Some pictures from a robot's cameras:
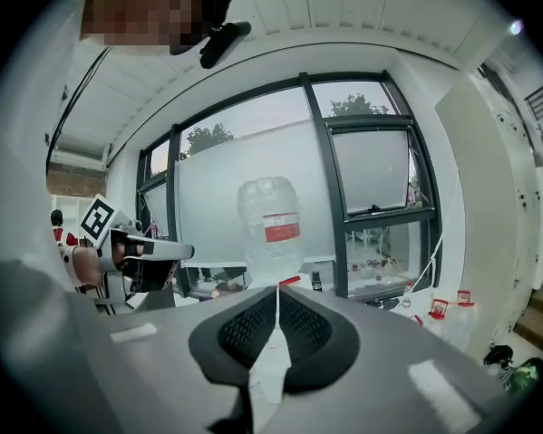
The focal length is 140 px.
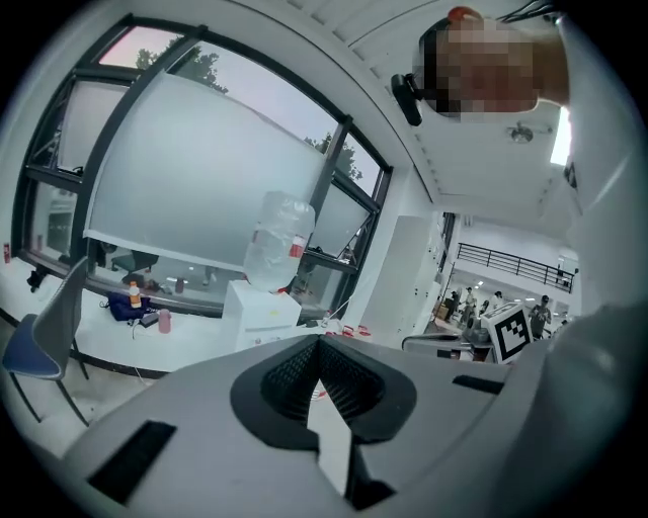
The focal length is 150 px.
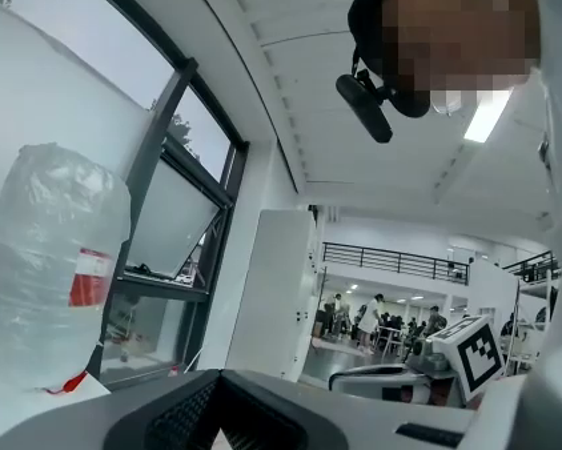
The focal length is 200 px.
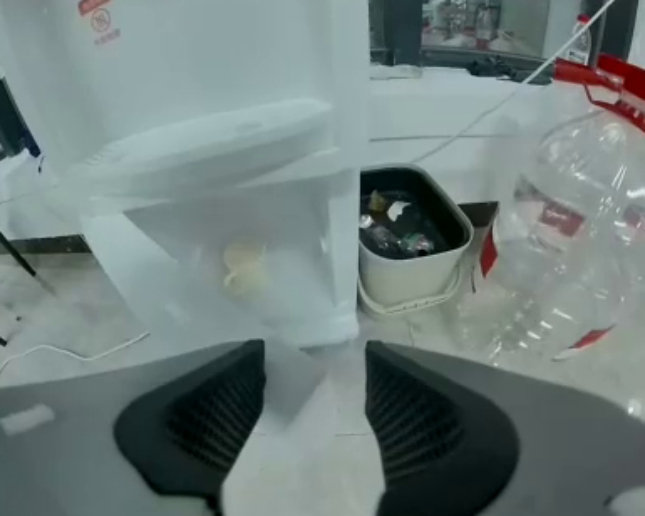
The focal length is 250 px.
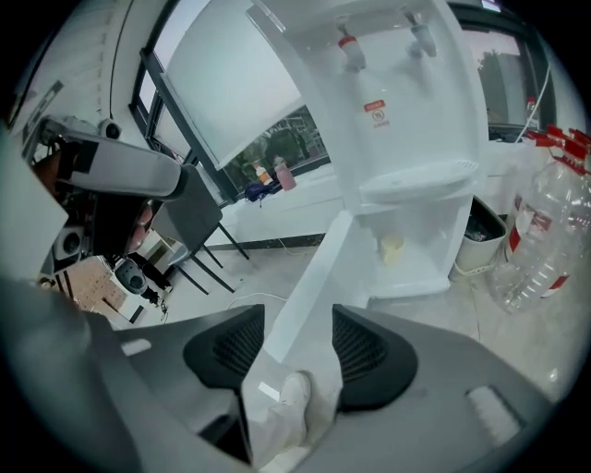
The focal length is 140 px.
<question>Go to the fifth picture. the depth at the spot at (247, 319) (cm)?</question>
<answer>7.6 centimeters</answer>
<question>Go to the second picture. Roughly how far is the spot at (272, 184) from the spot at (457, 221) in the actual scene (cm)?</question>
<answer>684.3 centimeters</answer>
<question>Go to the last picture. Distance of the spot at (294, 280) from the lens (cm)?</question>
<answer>75.5 centimeters</answer>
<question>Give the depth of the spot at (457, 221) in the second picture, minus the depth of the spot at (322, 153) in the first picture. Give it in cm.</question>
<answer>382.5 centimeters</answer>
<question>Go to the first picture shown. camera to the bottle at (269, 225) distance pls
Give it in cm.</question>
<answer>49.2 centimeters</answer>
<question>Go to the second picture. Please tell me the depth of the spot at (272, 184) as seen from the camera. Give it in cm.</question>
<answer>112.8 centimeters</answer>
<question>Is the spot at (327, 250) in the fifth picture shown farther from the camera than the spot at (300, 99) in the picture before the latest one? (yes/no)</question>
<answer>yes</answer>
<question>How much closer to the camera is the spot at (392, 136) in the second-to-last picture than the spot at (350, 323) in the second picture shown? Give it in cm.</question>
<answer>131.6 centimeters</answer>
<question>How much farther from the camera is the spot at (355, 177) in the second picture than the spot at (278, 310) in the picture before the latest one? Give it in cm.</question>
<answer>126.8 centimeters</answer>
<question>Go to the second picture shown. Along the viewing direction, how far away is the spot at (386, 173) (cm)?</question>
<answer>202.6 centimeters</answer>
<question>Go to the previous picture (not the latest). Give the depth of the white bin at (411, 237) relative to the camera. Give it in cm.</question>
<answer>47.1 centimeters</answer>
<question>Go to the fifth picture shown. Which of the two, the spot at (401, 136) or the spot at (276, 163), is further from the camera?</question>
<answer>the spot at (276, 163)</answer>
